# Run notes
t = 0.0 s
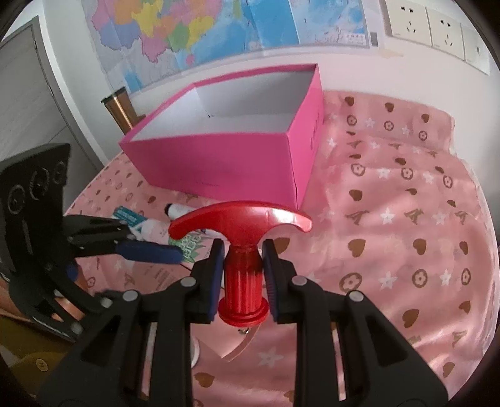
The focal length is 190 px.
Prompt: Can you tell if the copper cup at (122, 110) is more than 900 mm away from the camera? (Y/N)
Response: N

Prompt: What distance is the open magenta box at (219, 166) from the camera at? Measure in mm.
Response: 198

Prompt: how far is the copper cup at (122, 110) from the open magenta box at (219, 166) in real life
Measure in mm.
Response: 469

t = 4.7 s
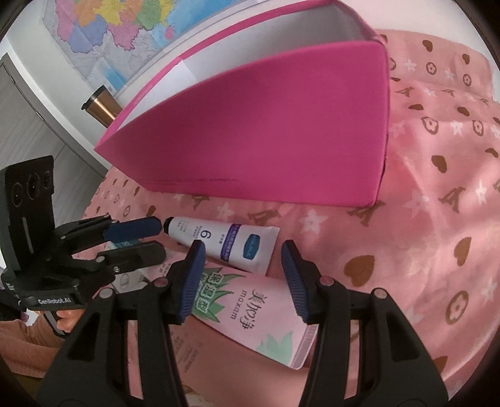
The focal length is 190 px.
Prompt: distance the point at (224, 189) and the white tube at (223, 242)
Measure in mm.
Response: 47

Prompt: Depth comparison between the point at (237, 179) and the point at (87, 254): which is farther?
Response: point at (87, 254)

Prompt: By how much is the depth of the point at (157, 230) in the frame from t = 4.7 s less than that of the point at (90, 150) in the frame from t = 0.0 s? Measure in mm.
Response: 936

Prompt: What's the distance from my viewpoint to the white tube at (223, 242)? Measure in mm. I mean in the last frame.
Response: 134

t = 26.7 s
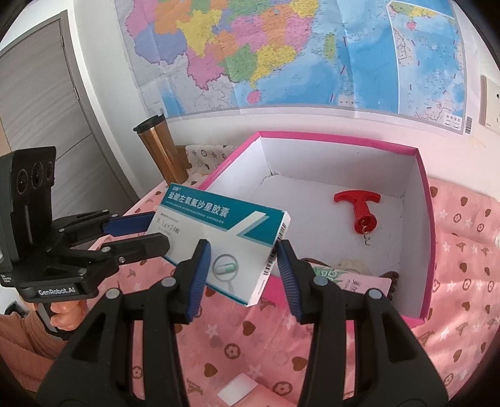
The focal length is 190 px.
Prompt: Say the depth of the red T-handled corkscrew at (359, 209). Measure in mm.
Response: 244

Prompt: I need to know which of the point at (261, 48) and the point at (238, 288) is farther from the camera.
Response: point at (261, 48)

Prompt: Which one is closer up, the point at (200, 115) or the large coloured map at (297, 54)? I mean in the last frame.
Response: large coloured map at (297, 54)

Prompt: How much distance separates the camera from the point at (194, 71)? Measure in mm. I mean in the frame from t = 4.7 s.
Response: 304

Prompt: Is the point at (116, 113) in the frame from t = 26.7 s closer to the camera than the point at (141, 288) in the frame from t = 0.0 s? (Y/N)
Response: N

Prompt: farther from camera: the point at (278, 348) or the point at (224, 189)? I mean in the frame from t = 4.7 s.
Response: point at (224, 189)

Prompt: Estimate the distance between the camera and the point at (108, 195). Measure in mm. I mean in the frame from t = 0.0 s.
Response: 366

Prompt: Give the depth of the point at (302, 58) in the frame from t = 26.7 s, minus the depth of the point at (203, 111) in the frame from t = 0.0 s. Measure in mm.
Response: -197

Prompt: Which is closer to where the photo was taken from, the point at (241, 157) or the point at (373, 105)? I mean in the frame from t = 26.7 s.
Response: point at (373, 105)

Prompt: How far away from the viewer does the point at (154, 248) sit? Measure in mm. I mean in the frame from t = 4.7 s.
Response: 123

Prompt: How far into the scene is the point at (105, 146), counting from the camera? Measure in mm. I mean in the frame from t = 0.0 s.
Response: 1098

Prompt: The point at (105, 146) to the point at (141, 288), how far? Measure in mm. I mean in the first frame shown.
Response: 1339

